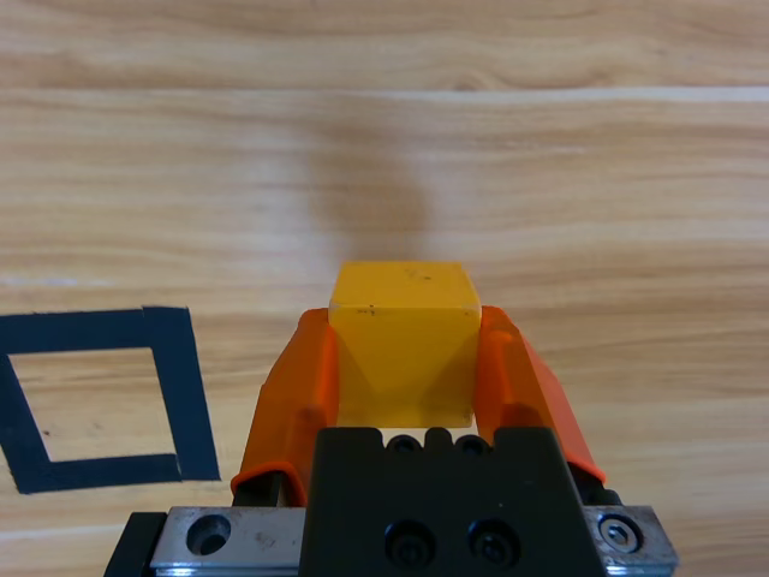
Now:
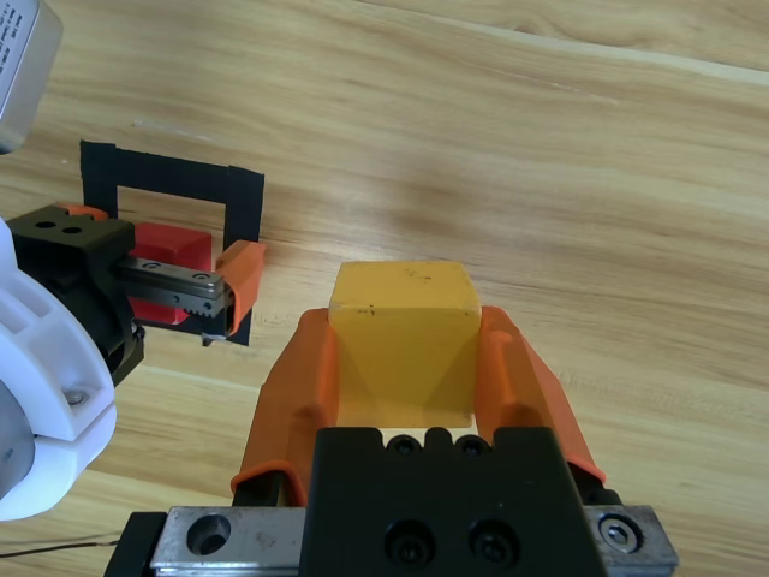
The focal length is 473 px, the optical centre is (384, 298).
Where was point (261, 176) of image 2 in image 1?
[184, 310]
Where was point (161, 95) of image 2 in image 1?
[30, 245]
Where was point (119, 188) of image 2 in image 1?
[12, 357]
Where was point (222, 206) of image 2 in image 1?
[148, 350]
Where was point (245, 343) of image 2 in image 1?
[216, 478]
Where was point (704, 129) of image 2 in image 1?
[681, 160]
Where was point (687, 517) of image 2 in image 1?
[703, 519]
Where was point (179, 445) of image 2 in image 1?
out of view
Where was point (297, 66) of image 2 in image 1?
[194, 180]
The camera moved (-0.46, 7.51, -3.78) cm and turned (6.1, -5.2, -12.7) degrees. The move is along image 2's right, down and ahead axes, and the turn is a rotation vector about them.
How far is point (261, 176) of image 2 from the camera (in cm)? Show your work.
Same point in image 1: (184, 310)
Lens distortion: small
With the camera's turn undone = (184, 310) rotated by (-6.1, 5.2, 12.7) degrees = (229, 321)
Shift in y = 321 - 176 = 145 px
Pixels from centre = 321 - 298 = 23 px
Depth = (focal length * move down - pixels from centre * move ahead) / shift = (473 * 7.51 - 23 * (-3.78)) / 145 = (3552.23 - (-86.94)) / 145 = 3639.17 / 145 = 25.1 cm
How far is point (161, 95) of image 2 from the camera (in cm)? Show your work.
Same point in image 1: (30, 245)
Lens distortion: small
With the camera's turn undone = (30, 245) rotated by (-6.1, 5.2, 12.7) degrees = (110, 230)
Shift in y = 230 - 95 = 135 px
Pixels from centre = 230 - 298 = -68 px
Depth = (focal length * move down - pixels from centre * move ahead) / shift = (473 * 7.51 - (-68) * (-3.78)) / 135 = (3552.23 - 257.04) / 135 = 3295.19 / 135 = 24.4 cm
